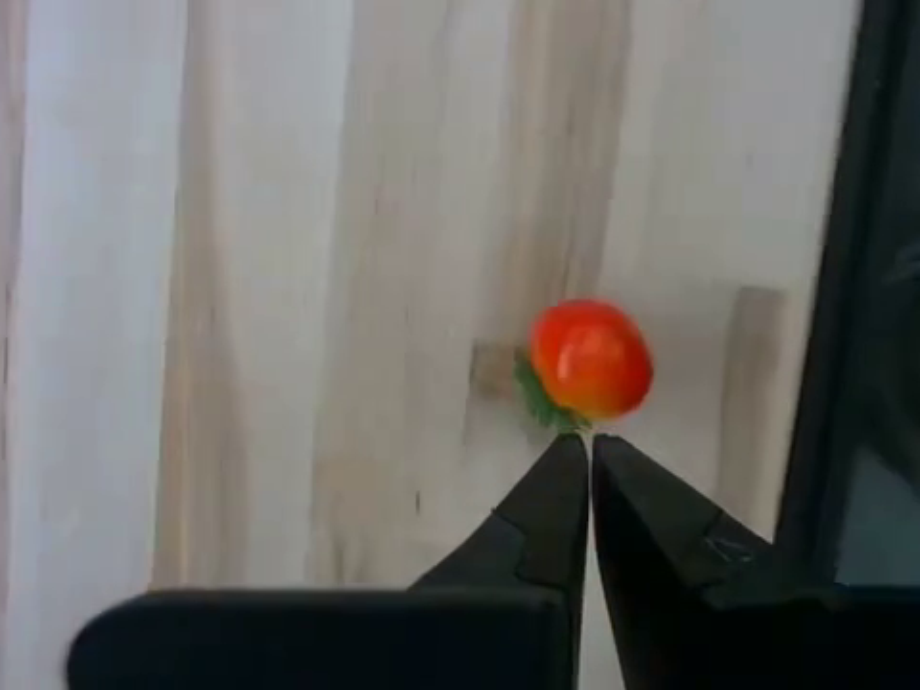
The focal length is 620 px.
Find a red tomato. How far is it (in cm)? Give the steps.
Position in the image: (593, 365)
Edge pixels: (564, 304), (619, 415)
Apparent size = √((619 - 564)² + (415 - 304)²) = 124 px
Physical size ≈ 3.2 cm
Distance = focal length · physical size / apparent size = 620 · 3.2 / 124 = 16.0 cm
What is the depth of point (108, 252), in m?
0.18
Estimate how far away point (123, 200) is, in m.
0.18
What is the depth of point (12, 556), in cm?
18.8
